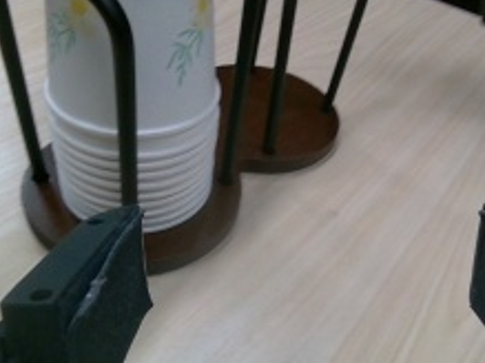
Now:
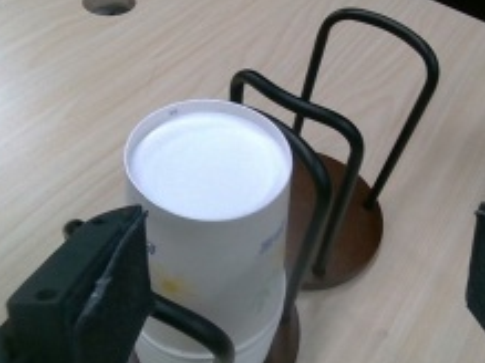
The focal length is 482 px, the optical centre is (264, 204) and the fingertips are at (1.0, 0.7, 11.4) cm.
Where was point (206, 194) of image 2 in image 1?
out of view
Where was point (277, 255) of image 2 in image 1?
out of view
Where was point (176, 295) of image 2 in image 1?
[82, 20]
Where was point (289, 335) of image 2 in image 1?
[228, 196]
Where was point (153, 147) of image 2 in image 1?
out of view
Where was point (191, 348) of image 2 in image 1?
[96, 116]
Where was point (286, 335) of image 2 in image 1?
[226, 195]
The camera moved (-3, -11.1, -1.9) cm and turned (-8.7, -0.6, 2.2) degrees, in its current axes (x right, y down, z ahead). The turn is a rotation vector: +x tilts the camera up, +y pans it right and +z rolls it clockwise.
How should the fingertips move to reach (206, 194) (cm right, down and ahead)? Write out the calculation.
In image 1: out of view, so can't triangulate
Depth ≈ 15.2 cm
Right of the camera = (x - centre x) × depth / focal length = (206 - 264) × 15.2 / 482 = -1.8 cm
Down from the camera = (y - centre y) × depth / focal length = (194 - 204) × 15.2 / 482 = -0.3 cm
Offset = (right, down, depth) - fingertips = (-1.8, -0.3, 15.2) - (1.0, 0.7, 11.4) = (-2.8, -1.0, 3.8) cm
Between the fingers? no
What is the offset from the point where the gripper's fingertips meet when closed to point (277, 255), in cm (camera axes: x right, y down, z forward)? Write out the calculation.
In image 1: out of view, so can't triangulate
Depth ≈ 18.1 cm
Right of the camera = (x - centre x) × depth / focal length = (277 - 264) × 18.1 / 482 = 0.5 cm
Down from the camera = (y - centre y) × depth / focal length = (255 - 204) × 18.1 / 482 = 1.9 cm
Offset = (right, down, depth) - fingertips = (0.5, 1.9, 18.1) - (1.0, 0.7, 11.4) = (-0.5, 1.2, 6.7) cm
Between the fingers? no
